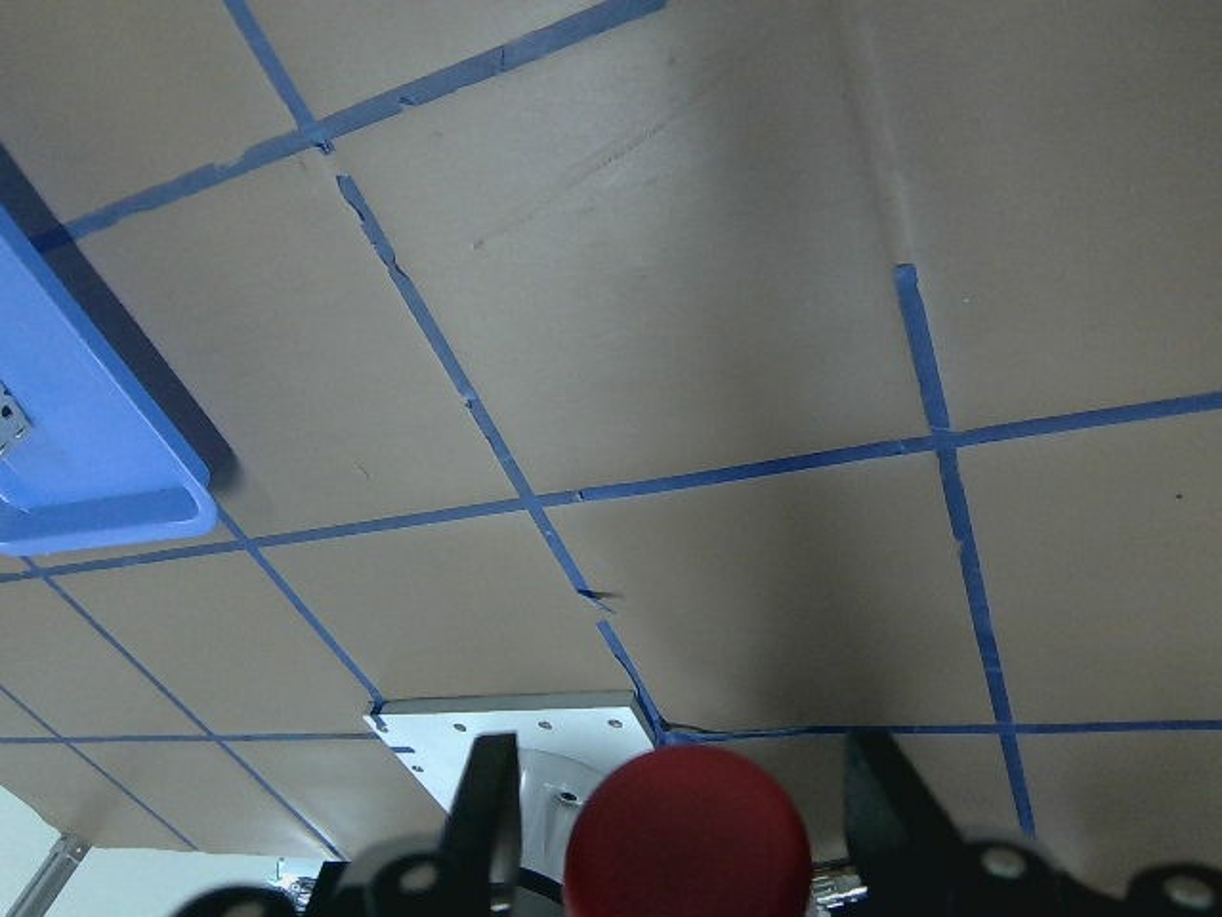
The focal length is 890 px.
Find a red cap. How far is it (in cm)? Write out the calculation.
Location: (690, 831)
Opposite edges: (573, 831), (804, 831)
Apparent size = 804 − 573 = 231 px
Actual size ≈ 3.7 cm
Distance from the camera = focal length × actual size / apparent size = 890 × 3.7 / 231 = 14.3 cm
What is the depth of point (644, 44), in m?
0.355
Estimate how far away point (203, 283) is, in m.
0.491
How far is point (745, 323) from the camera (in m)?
0.428
